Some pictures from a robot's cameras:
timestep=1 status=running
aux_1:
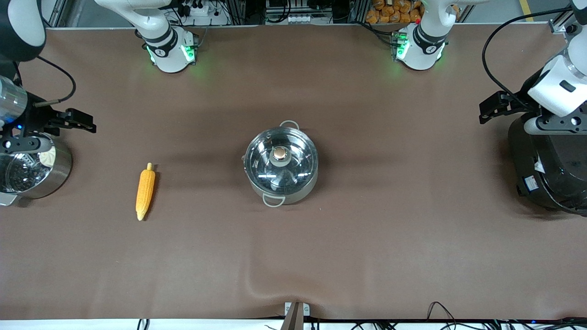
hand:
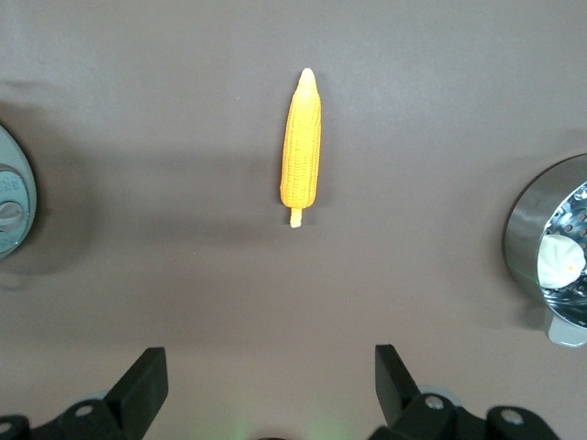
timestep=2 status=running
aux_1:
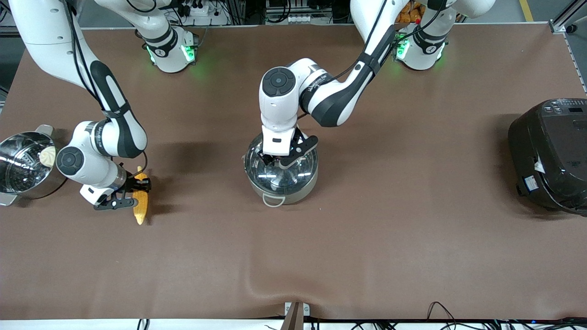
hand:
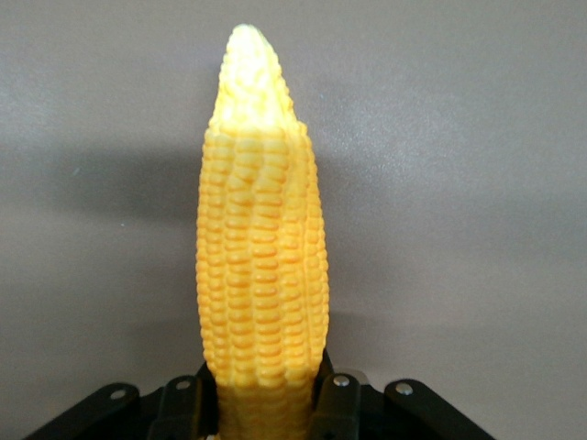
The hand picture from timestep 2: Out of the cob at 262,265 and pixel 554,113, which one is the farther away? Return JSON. {"result": "pixel 554,113"}
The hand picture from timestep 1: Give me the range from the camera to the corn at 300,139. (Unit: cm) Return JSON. {"result_cm": 45.3}
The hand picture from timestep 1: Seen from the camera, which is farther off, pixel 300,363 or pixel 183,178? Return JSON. {"result": "pixel 300,363"}
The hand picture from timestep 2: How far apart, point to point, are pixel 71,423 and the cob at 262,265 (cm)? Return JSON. {"result_cm": 6.7}
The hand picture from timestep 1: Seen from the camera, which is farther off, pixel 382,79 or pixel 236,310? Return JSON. {"result": "pixel 236,310"}
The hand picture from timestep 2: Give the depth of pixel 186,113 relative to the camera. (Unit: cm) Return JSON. {"result_cm": 15.1}
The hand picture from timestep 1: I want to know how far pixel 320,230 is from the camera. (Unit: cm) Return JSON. {"result_cm": 52.7}
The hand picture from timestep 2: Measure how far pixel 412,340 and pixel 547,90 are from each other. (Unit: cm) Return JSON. {"result_cm": 12.5}
